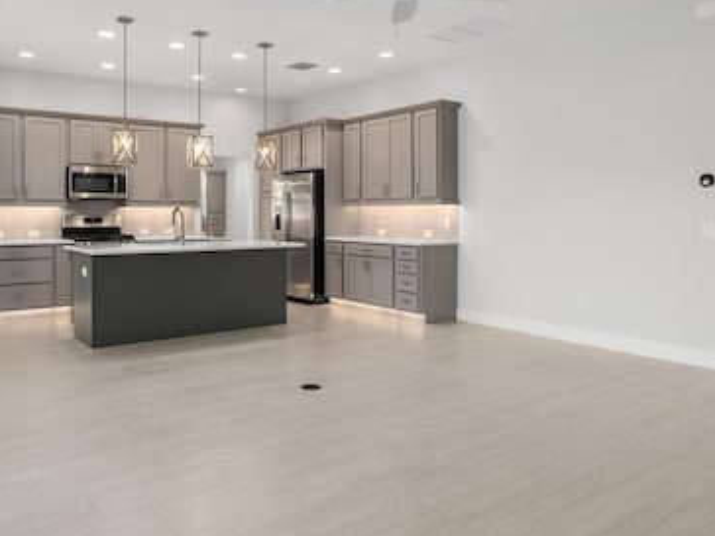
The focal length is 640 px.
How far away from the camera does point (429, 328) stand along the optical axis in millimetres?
7136

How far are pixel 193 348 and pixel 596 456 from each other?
352cm

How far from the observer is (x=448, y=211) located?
25.6ft

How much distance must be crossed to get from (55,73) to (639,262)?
7.11 metres

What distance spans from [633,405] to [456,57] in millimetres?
4496

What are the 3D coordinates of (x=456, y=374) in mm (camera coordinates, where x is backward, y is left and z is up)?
(-5212, -746, -809)

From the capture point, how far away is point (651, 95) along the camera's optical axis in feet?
19.1

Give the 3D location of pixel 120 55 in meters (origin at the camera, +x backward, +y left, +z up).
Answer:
(-6.94, 2.75, 2.46)

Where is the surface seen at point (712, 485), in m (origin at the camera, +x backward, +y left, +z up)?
(-3.31, -1.62, -0.99)

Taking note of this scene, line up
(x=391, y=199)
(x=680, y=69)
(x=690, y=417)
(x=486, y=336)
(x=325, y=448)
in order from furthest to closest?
(x=391, y=199) > (x=486, y=336) > (x=680, y=69) > (x=690, y=417) > (x=325, y=448)

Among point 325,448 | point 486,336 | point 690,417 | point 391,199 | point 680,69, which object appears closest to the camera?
point 325,448

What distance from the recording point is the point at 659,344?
595cm

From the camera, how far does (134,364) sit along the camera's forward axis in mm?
5181

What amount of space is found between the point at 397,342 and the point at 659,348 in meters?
2.23

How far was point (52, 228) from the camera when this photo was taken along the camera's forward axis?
795cm

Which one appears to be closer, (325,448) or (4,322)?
(325,448)

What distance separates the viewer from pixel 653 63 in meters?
5.76

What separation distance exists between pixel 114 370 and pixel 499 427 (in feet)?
9.60

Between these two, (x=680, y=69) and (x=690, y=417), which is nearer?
(x=690, y=417)

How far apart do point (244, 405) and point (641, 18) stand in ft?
15.6

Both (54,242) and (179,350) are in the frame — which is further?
(54,242)

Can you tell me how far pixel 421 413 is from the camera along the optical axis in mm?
4197

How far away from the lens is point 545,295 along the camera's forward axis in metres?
6.81
